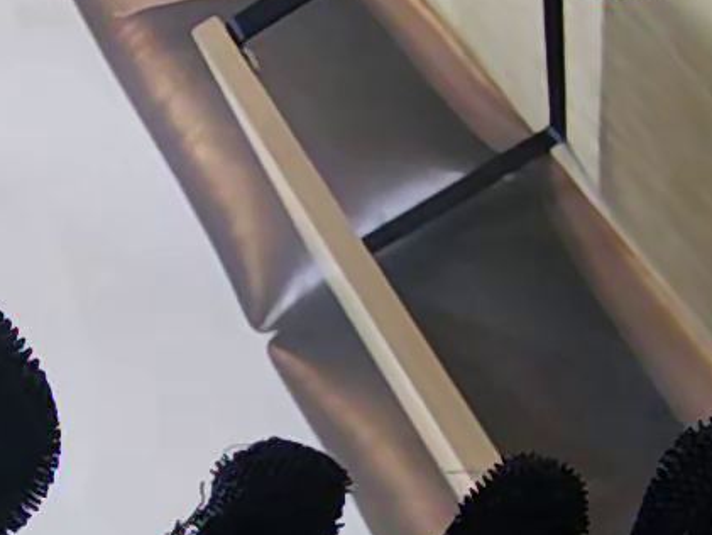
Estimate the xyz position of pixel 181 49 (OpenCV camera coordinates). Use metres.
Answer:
(-0.127, -0.153, 0.684)

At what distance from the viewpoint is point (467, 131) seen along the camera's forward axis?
2.035ft

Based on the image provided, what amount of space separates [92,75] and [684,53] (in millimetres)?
436

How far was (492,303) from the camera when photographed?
57.1cm

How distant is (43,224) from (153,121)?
0.346 feet

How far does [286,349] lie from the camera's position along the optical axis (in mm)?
589

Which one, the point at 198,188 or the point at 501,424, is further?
the point at 198,188

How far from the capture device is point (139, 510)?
0.55 meters

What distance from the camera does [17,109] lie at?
0.67m

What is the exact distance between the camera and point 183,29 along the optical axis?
690 mm

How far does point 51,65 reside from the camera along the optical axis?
683 millimetres

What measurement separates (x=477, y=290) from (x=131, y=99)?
285 mm

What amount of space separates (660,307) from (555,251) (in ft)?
0.24

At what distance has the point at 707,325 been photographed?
492mm

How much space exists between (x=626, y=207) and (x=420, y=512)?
205 mm

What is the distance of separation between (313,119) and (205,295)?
0.15m

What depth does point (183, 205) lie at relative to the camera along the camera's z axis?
0.63 m

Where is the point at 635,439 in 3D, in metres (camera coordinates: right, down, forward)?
(0.154, 0.096, 0.516)

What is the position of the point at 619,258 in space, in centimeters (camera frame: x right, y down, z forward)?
(15.2, -0.3, 55.4)
